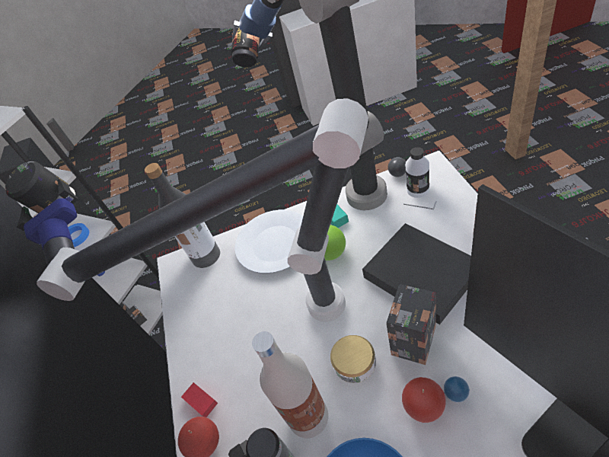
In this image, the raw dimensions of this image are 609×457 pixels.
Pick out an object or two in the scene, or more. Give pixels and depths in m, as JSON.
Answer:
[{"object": "bottle", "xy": [290, 388], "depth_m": 0.655}, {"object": "plate", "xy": [267, 241], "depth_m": 1.123}, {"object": "plug", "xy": [238, 450], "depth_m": 0.794}, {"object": "ball", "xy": [456, 389], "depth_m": 0.760}]

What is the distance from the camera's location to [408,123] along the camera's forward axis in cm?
271.2

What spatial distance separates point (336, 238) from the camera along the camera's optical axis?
99.9 cm

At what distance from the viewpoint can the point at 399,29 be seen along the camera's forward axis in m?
2.611

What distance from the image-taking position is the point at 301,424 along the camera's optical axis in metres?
0.743

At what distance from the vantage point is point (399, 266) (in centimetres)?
95.2

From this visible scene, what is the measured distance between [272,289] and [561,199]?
169.9 cm

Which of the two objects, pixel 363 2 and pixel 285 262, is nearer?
pixel 285 262

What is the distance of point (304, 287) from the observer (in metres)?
1.012

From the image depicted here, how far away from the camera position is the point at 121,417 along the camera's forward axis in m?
1.044

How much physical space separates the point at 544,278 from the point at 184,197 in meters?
0.497

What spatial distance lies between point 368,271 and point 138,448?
69.3 centimetres

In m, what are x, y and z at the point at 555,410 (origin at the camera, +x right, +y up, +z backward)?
(0.412, -0.300, -0.735)

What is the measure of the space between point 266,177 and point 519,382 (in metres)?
0.574

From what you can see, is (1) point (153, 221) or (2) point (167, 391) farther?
(2) point (167, 391)

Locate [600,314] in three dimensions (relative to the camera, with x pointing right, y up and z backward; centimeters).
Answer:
(33.5, -9.8, -50.7)

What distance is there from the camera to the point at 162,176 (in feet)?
3.054

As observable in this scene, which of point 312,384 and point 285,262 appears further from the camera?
point 285,262
